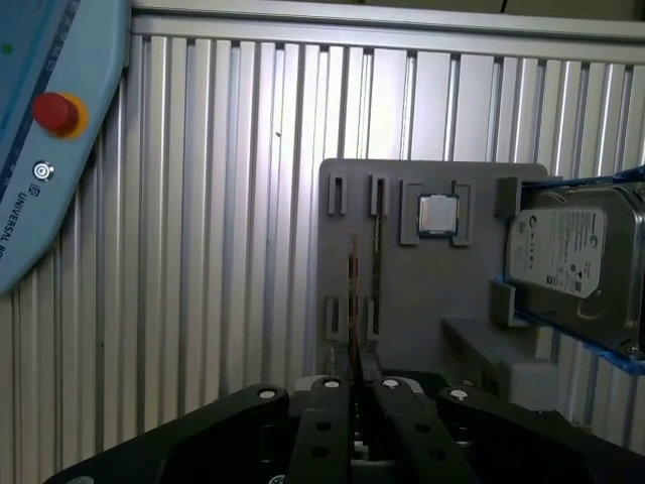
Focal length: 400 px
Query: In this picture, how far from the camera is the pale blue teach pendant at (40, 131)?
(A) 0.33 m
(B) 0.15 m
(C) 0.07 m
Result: A
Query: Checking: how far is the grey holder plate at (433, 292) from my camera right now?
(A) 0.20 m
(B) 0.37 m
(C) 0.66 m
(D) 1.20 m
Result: B
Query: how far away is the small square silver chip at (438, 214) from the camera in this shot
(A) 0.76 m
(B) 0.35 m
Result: B
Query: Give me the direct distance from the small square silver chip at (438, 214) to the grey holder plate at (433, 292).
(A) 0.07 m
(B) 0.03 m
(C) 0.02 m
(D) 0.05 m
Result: A
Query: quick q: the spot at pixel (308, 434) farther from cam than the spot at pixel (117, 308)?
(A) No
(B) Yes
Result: A
